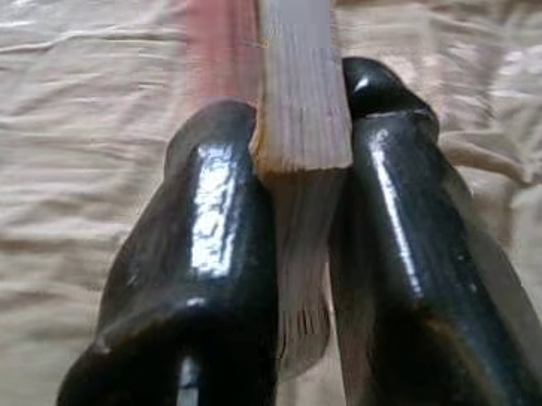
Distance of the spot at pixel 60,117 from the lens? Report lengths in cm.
Looks like 53.5 cm.
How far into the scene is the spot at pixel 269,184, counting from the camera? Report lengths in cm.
It's about 6.5 cm away.
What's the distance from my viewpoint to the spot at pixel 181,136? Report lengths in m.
The depth is 0.077 m.
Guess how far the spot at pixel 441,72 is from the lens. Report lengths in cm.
Looks like 52.1 cm.
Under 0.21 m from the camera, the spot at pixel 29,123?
no
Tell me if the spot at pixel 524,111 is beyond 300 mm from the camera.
yes
